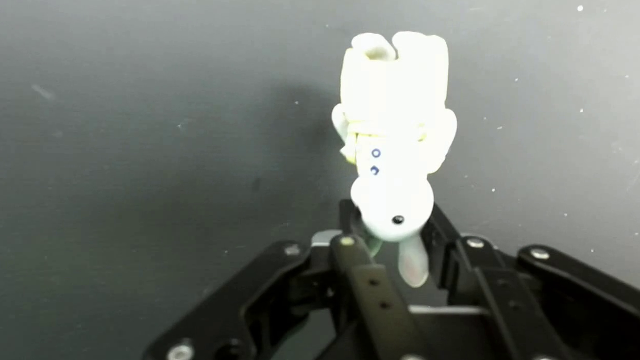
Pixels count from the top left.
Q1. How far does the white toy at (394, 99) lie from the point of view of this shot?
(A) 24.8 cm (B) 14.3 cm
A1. (B)

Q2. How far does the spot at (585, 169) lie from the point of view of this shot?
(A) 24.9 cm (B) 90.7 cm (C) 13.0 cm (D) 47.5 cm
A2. (A)

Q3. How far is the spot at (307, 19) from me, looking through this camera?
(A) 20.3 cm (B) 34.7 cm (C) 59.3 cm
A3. (A)

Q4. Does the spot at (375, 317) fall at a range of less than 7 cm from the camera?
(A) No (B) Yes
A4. (A)

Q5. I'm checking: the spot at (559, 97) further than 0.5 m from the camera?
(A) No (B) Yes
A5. (A)

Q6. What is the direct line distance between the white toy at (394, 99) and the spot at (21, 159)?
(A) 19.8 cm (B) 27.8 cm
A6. (A)

